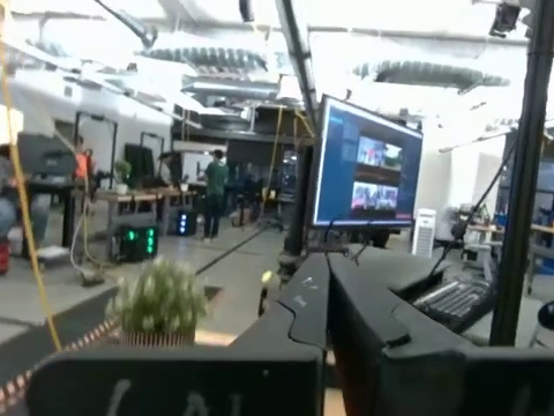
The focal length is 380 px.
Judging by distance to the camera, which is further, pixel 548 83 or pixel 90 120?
pixel 90 120

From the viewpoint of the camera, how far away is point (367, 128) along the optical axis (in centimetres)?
128.3

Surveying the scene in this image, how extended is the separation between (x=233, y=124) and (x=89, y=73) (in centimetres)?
205.0

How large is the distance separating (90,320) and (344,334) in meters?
3.306

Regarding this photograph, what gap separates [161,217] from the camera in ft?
19.151

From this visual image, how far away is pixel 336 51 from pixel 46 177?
3.434 metres

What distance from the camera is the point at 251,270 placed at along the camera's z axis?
472.1cm

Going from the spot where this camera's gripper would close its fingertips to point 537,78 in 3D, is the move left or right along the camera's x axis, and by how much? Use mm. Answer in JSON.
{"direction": "right", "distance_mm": 466}

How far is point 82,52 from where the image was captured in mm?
4750

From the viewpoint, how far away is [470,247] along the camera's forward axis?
465.3 centimetres

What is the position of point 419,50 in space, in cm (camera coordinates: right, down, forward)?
(153.2, -169.0, 395.3)

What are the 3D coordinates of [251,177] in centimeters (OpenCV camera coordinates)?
(-38.5, -45.8, 567.1)

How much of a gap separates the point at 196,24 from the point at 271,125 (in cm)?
169.2

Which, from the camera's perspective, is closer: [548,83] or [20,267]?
[548,83]

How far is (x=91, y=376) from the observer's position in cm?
3.6

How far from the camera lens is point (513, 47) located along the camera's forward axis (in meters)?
3.838

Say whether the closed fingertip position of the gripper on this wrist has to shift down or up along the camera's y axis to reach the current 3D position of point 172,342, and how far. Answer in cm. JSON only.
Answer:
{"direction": "down", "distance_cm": 21.2}

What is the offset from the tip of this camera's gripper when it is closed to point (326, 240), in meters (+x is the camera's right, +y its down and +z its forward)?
(0.152, 0.091, 1.150)

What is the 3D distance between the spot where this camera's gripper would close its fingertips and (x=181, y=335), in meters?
0.612

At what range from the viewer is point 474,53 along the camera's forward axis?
12.771 ft

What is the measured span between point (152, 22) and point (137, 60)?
65.5 cm

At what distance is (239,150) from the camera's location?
566.9 cm

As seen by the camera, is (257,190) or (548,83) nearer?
(548,83)

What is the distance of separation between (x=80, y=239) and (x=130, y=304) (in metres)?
4.329

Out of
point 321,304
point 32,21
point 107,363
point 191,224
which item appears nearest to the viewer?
point 107,363

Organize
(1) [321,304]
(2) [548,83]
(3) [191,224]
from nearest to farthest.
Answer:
1. (1) [321,304]
2. (2) [548,83]
3. (3) [191,224]

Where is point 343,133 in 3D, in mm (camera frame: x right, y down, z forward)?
(213, -238, 1193)
